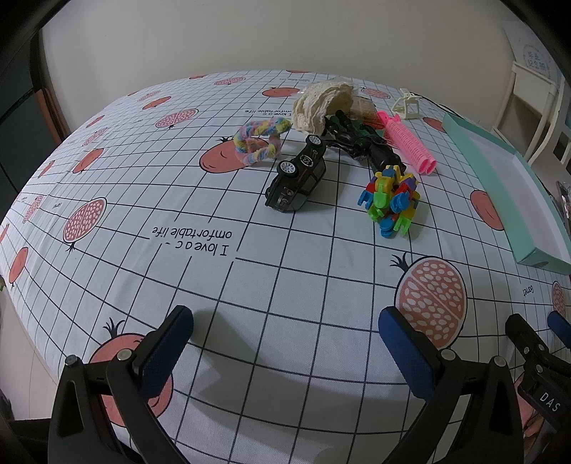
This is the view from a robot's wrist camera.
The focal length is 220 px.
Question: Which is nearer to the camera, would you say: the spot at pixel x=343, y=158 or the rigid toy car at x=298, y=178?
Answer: the rigid toy car at x=298, y=178

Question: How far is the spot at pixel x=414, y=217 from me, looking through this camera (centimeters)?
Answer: approx. 15.5 cm

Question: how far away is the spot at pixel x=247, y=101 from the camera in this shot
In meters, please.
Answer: approx. 0.292 m

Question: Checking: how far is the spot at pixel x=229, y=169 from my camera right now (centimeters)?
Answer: approx. 18.6 cm

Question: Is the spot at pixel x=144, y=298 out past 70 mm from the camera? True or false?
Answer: true

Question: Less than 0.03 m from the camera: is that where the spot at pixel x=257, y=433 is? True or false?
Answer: false

